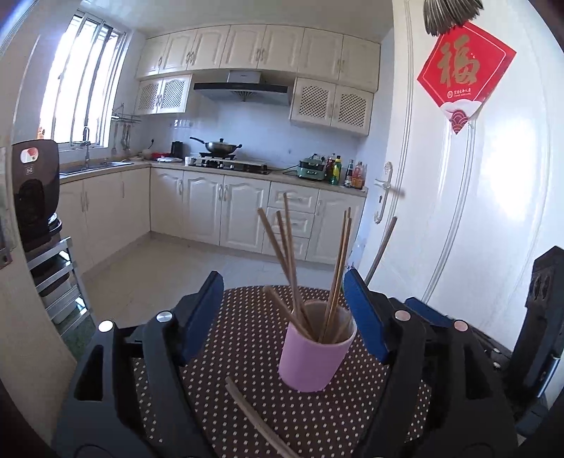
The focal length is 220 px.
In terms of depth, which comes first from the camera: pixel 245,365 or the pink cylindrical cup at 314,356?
The pink cylindrical cup at 314,356 sits closer.

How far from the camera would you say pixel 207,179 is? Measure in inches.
It's 70.6 inches away.

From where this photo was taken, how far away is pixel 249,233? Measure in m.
Pixel 249,233 sits about 1.905 meters away.

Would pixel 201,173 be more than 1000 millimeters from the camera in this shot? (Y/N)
Y

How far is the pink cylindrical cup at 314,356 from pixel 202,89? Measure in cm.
roughly 210.1 centimeters

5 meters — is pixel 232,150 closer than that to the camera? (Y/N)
Y

